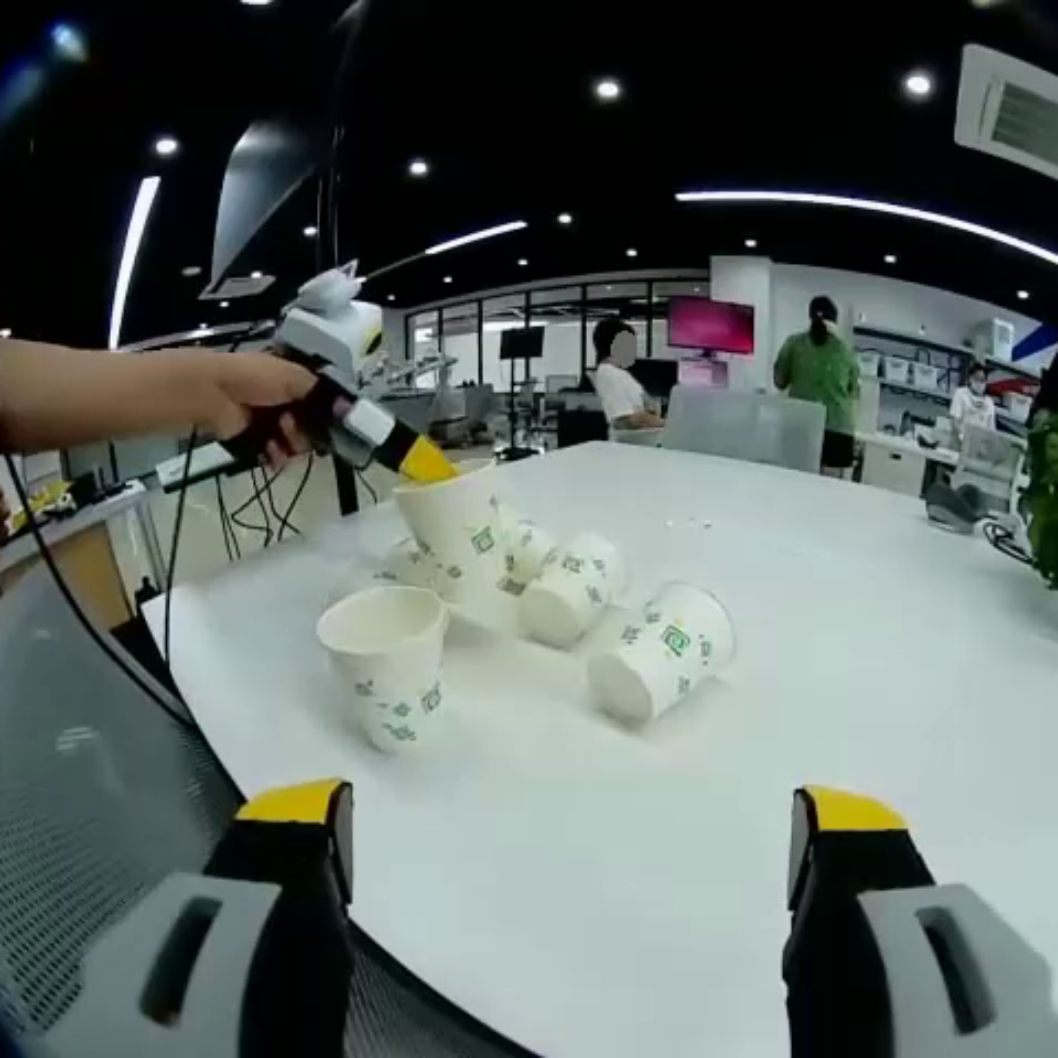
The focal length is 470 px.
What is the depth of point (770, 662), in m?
0.337
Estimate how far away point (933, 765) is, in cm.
21.3
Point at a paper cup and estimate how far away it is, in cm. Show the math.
Location: (450, 516)
Edges: (423, 548), (500, 521)
Size in the image = sqrt((500 - 423)^2 + (548 - 521)^2) = 82 px
True size: about 5.5 cm
Depth = focal length * true size / size in the image = 470 * 5.5 / 82 = 31.5 cm
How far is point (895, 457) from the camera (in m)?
2.140
